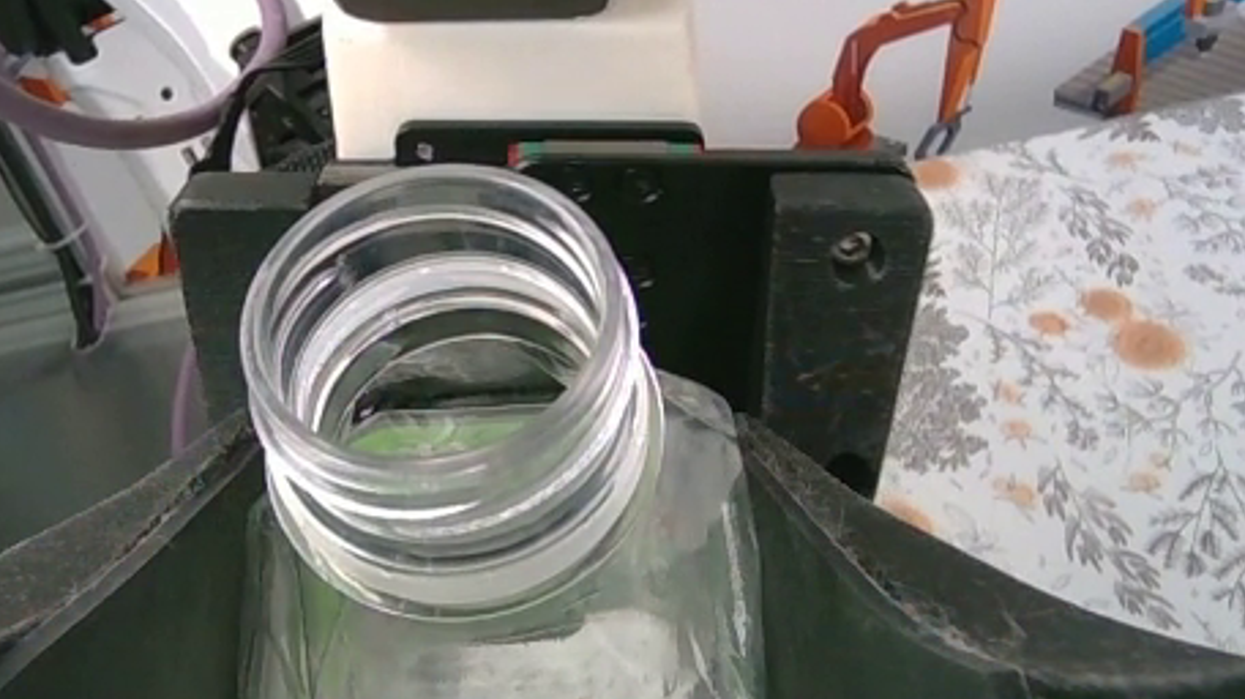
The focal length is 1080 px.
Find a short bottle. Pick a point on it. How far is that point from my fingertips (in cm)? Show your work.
Where the fingertips would meet: pixel (500, 431), depth ~ 14.9 cm
Short bottle: pixel (503, 640), depth ~ 10.8 cm
Forward = object depth - fingertip depth = 10.8 - 14.9 = -4.1 cm
Right of the fingertips ~ 0.1 cm
Down from the fingertips ~ 1.6 cm
Total distance = sqrt(forward**2 + right**2 + down**2) = sqrt((-4.1)**2 + 0.1**2 + 1.6**2) = 4.4 cm
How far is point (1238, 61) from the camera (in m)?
0.866
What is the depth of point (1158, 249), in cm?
69.8
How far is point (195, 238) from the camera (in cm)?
15.4
